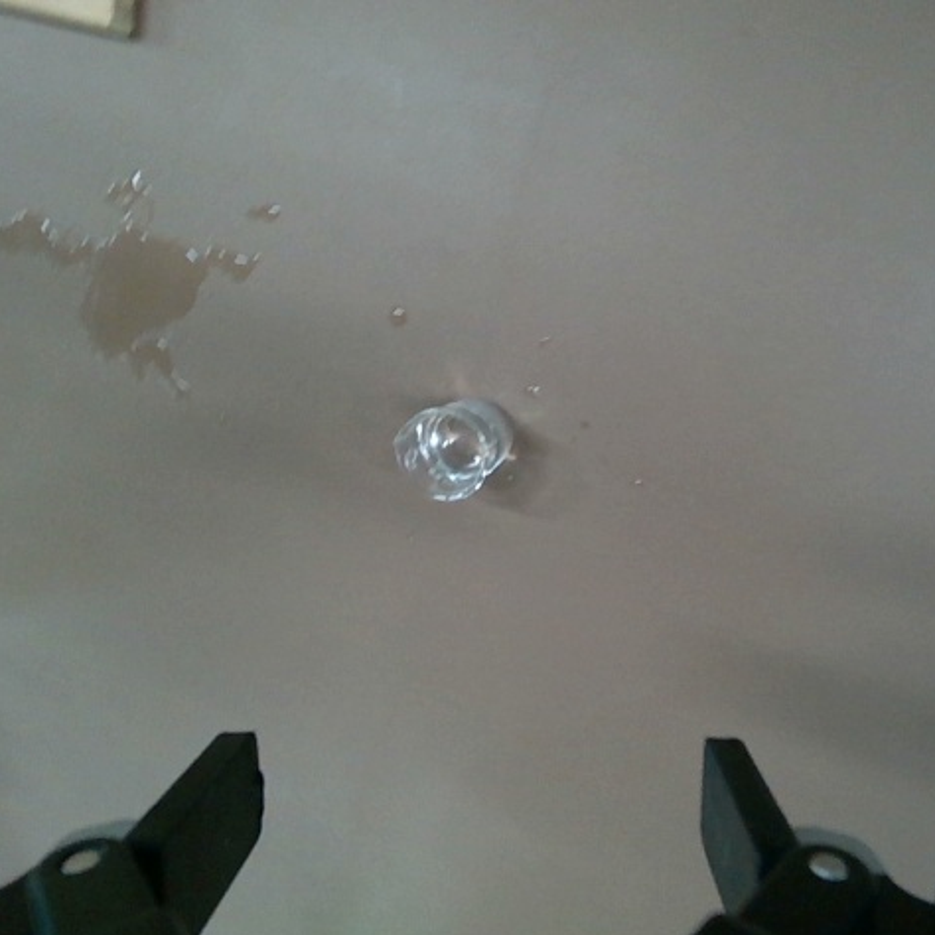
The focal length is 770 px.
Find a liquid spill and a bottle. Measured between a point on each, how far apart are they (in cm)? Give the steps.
Liquid spill: at (148, 277), depth ≈ 47.5 cm
Bottle: at (450, 444), depth ≈ 44.0 cm
Gap across the image ≈ 22.1 cm
Depth gap = 47.5 − 44.0 = 3.5 cm
Distance = √(gap across the image² + depth gap²) = √(22.1² + 3.5²) = 22.4 cm
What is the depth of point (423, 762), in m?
0.506
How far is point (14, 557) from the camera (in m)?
0.555
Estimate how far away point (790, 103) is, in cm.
36.7
